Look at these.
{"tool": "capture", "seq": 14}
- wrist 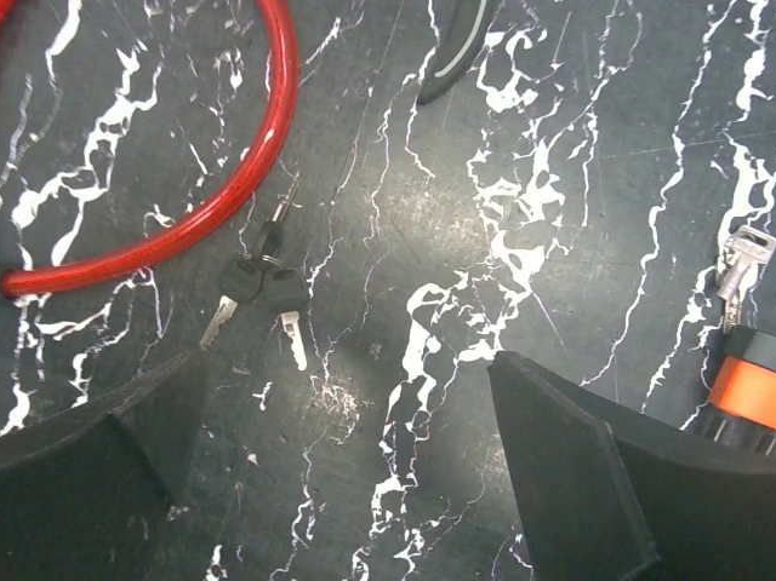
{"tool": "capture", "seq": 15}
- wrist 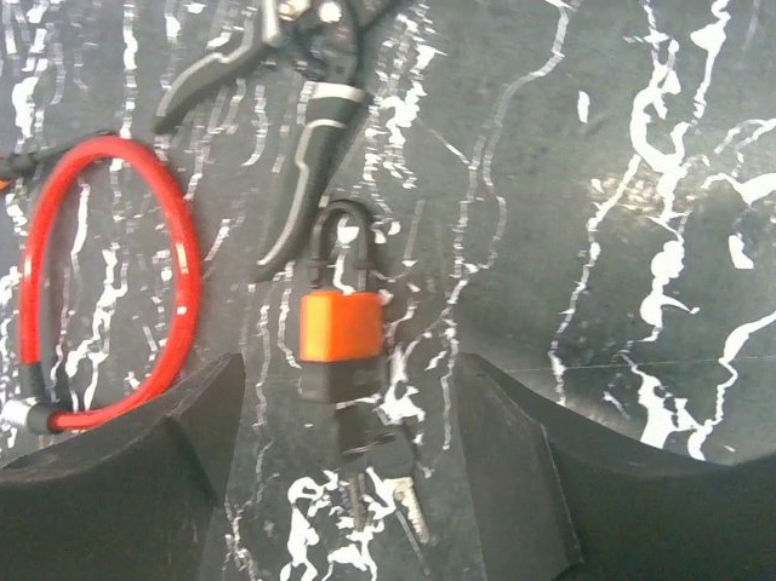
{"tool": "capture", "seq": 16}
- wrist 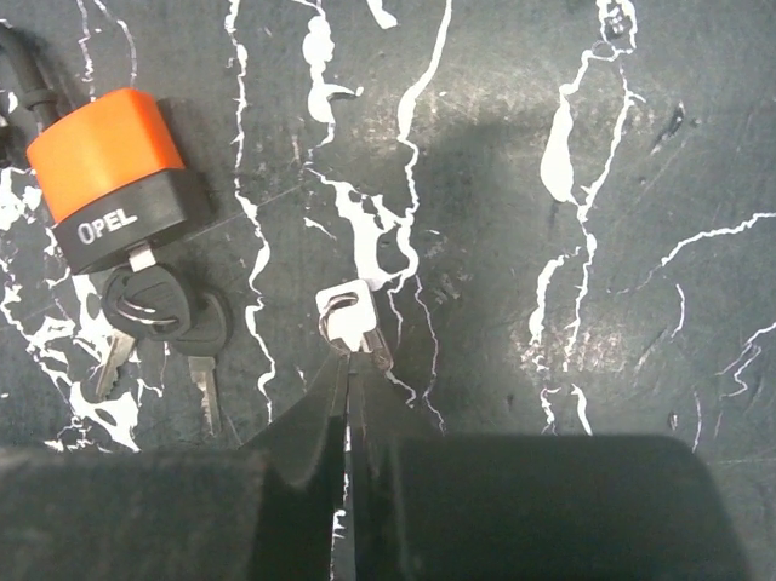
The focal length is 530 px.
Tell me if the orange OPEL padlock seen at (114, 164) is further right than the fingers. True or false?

False

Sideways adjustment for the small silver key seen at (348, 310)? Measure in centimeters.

right: 0.6

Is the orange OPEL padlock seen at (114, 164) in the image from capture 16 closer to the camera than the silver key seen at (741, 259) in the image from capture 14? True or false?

True

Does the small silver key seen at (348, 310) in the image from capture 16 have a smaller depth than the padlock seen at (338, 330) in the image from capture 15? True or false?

True

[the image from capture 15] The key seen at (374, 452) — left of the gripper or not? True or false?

False

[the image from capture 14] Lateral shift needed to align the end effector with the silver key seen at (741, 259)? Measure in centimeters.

right: 19.7

